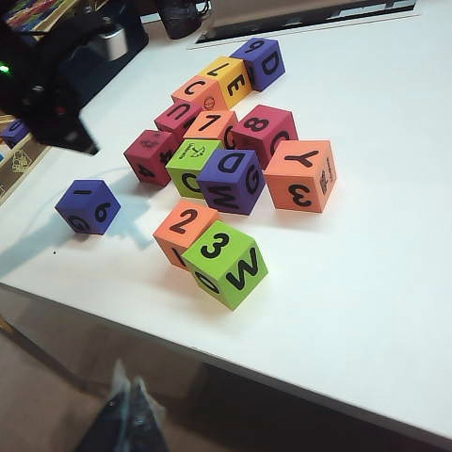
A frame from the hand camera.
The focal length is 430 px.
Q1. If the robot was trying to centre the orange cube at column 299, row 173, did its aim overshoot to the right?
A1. no

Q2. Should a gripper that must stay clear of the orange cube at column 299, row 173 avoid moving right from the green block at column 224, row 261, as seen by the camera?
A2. yes

